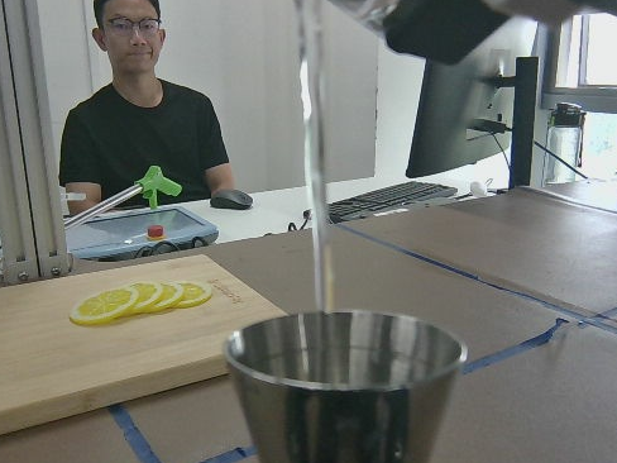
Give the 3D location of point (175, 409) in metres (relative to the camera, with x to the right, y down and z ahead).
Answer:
(-0.090, 0.120, 0.392)

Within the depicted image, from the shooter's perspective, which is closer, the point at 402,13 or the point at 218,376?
the point at 402,13

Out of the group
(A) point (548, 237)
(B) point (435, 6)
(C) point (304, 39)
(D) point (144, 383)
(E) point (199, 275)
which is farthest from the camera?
(A) point (548, 237)

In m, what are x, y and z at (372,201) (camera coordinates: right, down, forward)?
(0.148, -0.069, 1.372)

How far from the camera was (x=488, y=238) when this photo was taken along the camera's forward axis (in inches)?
30.79

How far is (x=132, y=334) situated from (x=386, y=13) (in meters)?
0.387

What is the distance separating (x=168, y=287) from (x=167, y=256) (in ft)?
0.579

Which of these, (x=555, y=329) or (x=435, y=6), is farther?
(x=555, y=329)

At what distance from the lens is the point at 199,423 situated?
1.233 feet

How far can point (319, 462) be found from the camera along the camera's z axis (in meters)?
0.105

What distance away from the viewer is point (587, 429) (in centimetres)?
37.1

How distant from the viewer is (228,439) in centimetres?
36.0

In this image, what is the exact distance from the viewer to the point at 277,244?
75.8 centimetres

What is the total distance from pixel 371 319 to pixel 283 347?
0.021 metres

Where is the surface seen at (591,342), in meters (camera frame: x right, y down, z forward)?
(0.234, 0.092, 0.491)

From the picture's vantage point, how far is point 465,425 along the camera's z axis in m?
0.375

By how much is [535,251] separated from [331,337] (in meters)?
0.654

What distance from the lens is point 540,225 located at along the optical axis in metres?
0.844

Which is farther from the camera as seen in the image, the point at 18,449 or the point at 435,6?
the point at 18,449

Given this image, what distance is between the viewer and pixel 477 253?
2.369 feet

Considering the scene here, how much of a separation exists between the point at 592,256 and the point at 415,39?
2.164 ft

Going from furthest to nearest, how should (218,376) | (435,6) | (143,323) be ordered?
(143,323) > (218,376) > (435,6)

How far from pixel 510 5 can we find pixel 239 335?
0.085m
